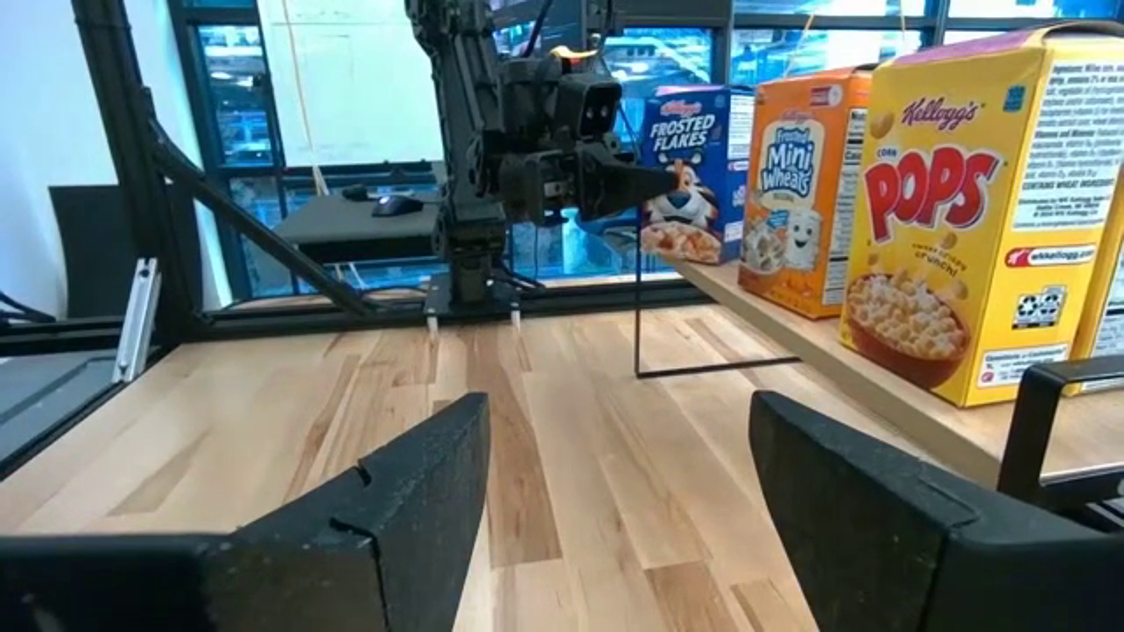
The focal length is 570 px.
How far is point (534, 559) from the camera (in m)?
0.34
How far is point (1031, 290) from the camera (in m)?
0.19
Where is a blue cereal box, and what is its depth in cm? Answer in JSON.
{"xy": [696, 137], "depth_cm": 41.7}
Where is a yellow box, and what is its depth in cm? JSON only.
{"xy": [1098, 341], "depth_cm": 18.9}
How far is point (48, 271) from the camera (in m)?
3.09
